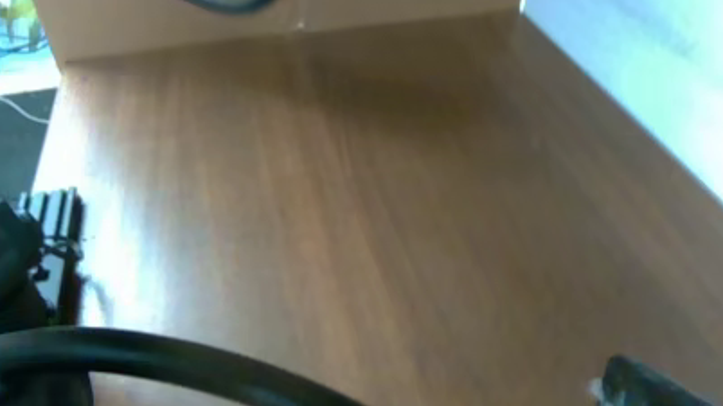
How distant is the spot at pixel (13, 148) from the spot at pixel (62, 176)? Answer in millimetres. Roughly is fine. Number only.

1634

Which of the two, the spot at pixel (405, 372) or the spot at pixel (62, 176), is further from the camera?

spot at pixel (62, 176)

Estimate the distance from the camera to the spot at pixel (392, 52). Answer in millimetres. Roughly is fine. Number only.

959

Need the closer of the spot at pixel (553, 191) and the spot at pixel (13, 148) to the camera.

spot at pixel (553, 191)

